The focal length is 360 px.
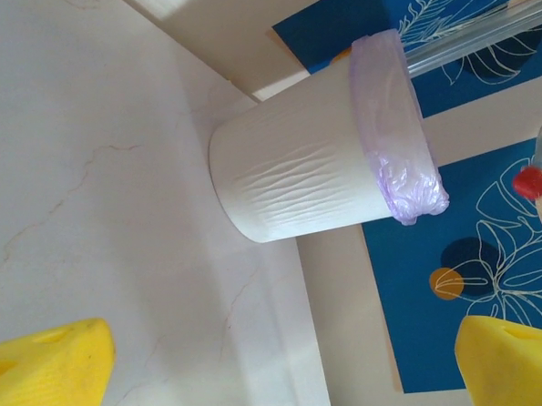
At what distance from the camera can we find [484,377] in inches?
3.22

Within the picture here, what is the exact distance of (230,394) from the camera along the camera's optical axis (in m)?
0.438

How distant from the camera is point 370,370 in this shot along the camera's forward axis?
72.5 cm

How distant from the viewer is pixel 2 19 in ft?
1.049

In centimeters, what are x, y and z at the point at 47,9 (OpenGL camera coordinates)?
(-22.7, 19.7, -36.6)

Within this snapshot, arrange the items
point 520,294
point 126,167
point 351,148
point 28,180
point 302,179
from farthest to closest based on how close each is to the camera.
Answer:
1. point 520,294
2. point 302,179
3. point 351,148
4. point 126,167
5. point 28,180

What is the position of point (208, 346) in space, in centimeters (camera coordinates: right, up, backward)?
(-7.5, -17.2, -42.9)

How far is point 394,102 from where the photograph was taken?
0.403m

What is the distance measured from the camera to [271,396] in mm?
510

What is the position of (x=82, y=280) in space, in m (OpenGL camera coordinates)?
(-0.165, -0.068, -0.314)

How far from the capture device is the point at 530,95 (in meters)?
0.670

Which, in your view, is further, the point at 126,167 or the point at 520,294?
the point at 520,294

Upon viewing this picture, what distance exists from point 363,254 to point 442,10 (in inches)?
19.50

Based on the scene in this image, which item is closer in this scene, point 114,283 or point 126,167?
point 114,283

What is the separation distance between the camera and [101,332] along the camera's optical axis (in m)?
0.090

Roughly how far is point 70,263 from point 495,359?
1.052ft

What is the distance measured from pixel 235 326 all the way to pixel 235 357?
1.55 inches

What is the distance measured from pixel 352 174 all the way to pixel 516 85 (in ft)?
1.593

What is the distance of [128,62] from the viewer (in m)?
0.451

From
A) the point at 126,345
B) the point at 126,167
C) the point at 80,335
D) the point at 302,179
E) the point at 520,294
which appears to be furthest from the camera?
the point at 520,294

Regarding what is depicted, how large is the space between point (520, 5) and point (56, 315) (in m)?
0.872

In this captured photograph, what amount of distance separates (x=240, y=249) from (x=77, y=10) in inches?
14.49

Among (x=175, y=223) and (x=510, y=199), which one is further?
(x=510, y=199)
